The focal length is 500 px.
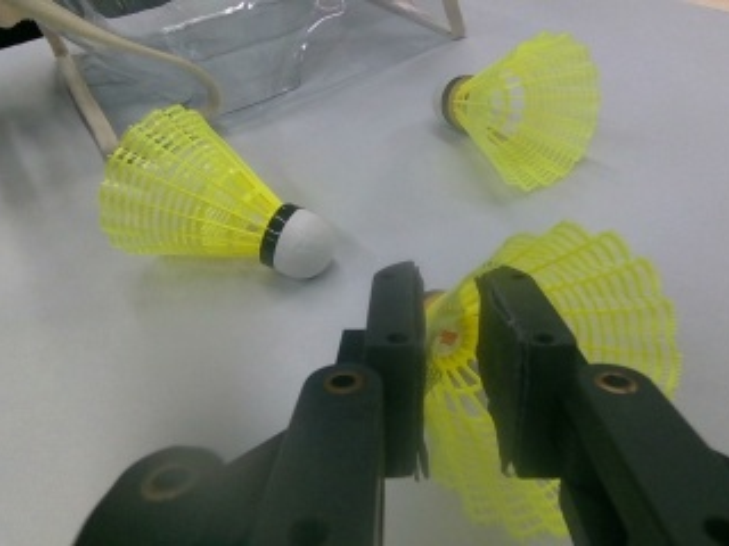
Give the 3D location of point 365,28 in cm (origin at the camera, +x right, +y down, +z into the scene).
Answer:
(0.2, -18.7, 37.7)

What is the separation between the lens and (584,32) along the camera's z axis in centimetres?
32.2

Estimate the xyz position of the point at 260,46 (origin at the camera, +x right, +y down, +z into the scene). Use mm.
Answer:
(-77, -170, 377)

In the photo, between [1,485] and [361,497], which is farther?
[1,485]

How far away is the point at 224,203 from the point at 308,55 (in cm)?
21.1

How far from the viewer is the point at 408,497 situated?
5.01 inches

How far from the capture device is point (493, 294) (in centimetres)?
9.3

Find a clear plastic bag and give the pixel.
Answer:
(265, 46)

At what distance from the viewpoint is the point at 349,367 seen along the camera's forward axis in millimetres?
75

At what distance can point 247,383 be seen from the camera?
17.3 cm

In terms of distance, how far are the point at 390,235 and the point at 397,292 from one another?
0.120 metres

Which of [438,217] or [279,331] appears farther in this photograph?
[438,217]

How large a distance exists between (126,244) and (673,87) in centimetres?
28.4

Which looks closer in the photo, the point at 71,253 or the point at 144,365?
the point at 144,365

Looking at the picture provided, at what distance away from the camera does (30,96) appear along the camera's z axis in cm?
37.4

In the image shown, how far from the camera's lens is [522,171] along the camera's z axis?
22.2cm

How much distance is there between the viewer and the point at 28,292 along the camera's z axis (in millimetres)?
225

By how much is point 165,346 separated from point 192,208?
0.173ft
